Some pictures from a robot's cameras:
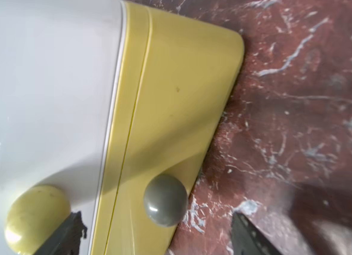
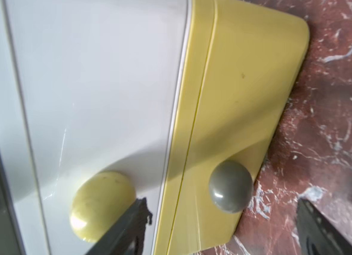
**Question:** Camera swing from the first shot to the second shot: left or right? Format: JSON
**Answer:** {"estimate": "left"}

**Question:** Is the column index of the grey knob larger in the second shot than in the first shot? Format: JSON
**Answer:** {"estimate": "yes"}

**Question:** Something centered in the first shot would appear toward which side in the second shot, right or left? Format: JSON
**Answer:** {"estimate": "right"}

